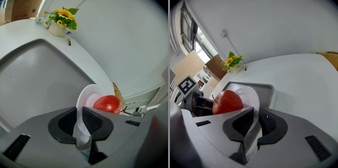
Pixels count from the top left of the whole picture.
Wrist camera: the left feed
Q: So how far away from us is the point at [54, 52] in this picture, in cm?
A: Somewhere near 14.3 cm.
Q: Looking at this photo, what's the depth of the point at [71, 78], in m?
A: 0.167 m, roughly.
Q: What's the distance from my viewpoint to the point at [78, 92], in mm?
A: 166 mm from the camera.
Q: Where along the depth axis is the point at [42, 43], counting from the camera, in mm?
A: About 112 mm.
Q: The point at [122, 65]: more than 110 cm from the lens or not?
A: nope
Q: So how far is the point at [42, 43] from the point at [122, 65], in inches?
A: 31.0 in
